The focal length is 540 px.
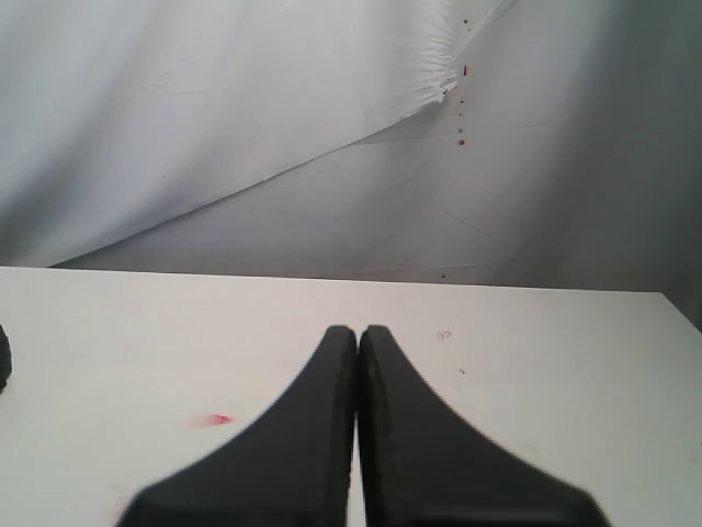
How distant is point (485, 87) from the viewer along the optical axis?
88.6 cm

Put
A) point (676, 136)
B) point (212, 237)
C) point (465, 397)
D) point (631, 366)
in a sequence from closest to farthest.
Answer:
point (465, 397), point (631, 366), point (676, 136), point (212, 237)

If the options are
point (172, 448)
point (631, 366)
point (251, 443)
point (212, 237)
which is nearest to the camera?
point (251, 443)

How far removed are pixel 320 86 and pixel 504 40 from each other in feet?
0.99

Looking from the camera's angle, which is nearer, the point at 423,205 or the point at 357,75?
the point at 357,75

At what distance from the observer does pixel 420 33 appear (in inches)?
33.20

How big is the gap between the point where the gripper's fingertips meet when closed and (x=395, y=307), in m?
0.53

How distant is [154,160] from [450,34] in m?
0.55

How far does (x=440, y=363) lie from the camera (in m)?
0.54

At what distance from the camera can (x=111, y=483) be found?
0.39m

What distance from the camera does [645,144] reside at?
0.90 metres

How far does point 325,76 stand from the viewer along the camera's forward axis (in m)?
0.90

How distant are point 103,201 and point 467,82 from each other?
681 millimetres

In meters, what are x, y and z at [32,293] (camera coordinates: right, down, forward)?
(-0.396, 0.066, 0.682)

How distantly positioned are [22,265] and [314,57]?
69.5 centimetres

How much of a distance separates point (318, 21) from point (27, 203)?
0.62 m

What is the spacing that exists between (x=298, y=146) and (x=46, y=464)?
2.112 ft

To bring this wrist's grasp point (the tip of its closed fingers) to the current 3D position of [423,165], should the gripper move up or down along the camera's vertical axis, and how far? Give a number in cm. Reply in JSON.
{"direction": "up", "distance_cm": 16.6}

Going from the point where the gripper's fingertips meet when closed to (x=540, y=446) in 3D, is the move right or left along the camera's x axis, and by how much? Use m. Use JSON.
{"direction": "right", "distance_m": 0.149}

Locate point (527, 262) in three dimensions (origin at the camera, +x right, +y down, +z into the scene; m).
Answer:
(0.324, 0.040, 0.991)

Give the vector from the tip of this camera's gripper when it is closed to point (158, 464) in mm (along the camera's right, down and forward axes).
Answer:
(-145, 135, 290)

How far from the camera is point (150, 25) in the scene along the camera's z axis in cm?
88.9

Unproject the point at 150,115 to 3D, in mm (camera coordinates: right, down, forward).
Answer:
(-343, -216, 938)

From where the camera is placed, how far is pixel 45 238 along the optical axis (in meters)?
1.04

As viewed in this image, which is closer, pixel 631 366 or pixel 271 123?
pixel 631 366

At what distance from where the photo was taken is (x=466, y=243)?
98.6 cm

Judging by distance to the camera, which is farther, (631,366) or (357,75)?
(357,75)
